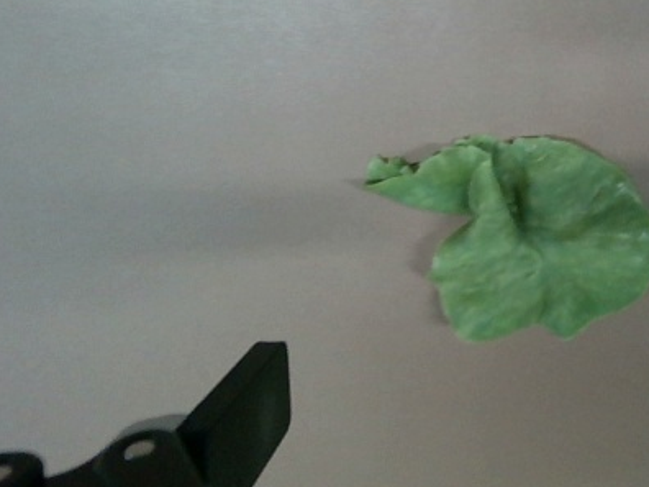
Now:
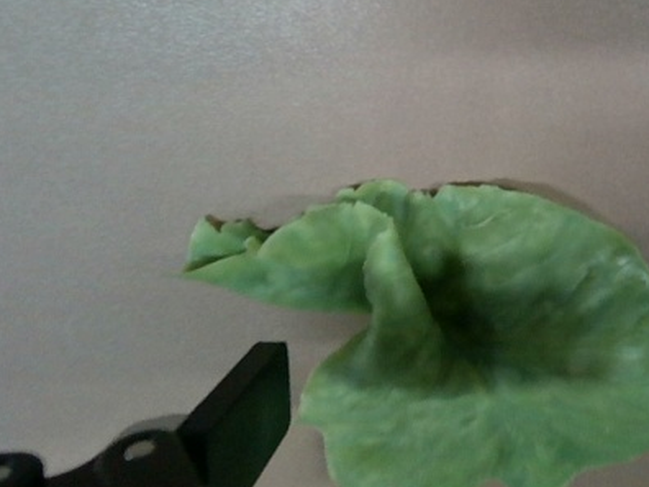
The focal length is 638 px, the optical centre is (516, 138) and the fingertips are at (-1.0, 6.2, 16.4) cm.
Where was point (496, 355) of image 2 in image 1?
[545, 235]
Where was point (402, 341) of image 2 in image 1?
[491, 227]
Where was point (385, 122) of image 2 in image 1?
[485, 99]
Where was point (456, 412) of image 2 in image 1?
[522, 269]
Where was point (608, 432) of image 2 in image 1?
[610, 284]
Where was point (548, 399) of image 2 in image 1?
[575, 262]
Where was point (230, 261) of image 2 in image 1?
[391, 181]
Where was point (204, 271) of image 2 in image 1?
[375, 186]
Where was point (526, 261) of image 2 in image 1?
[564, 181]
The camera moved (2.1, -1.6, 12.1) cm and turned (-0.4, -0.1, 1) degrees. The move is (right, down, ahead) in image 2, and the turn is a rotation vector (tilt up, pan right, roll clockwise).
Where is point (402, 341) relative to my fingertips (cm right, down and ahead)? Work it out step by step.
Same point in image 1: (491, 227)
Lens distortion: small
Corrected for the turn = (491, 227) rotated by (0.4, 0.1, -1) degrees = (494, 223)
Disparity in y = 223 - 341 = -118 px
Pixels from centre = 223 - 138 = 85 px
Depth = (focal length * move down - pixels from centre * move ahead) / disparity = (638 * (-1.6) - 85 * 12.1) / (-118) = (-1020.8 - 1028.5) / (-118) = -2049.3 / (-118) = 17.4 cm
Right of the camera = (x - centre x) * depth / focal length = (402 - 516) * 17.4 / 638 = -3.1 cm
Down from the camera = (y - centre y) * depth / focal length = (341 - 138) * 17.4 / 638 = 5.5 cm
Offset = (right, down, depth) - fingertips = (-3.1, 5.5, 17.4) - (-1.0, 6.2, 16.4) = (-2.1, -0.7, 1.0) cm
Between the fingers? maybe
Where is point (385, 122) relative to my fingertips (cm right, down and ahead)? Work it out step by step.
Same point in image 1: (485, 99)
Lens distortion: small
Corrected for the turn = (485, 99) rotated by (0.4, 0.1, -1) degrees = (485, 95)
Disparity in x = 485 - 385 = 100 px
Pixels from centre = 485 - 516 = -31 px
Depth = (focal length * move right - pixels from centre * move ahead) / disparity = (638 * 2.1 - (-31) * 12.1) / 100 = (1339.8 - (-375.1)) / 100 = 1714.9 / 100 = 17.1 cm
Right of the camera = (x - centre x) * depth / focal length = (385 - 516) * 17.1 / 638 = -3.5 cm
Down from the camera = (y - centre y) * depth / focal length = (122 - 138) * 17.1 / 638 = -0.4 cm
Offset = (right, down, depth) - fingertips = (-3.5, -0.4, 17.1) - (-1.0, 6.2, 16.4) = (-2.5, -6.6, 0.7) cm
Between the fingers? no
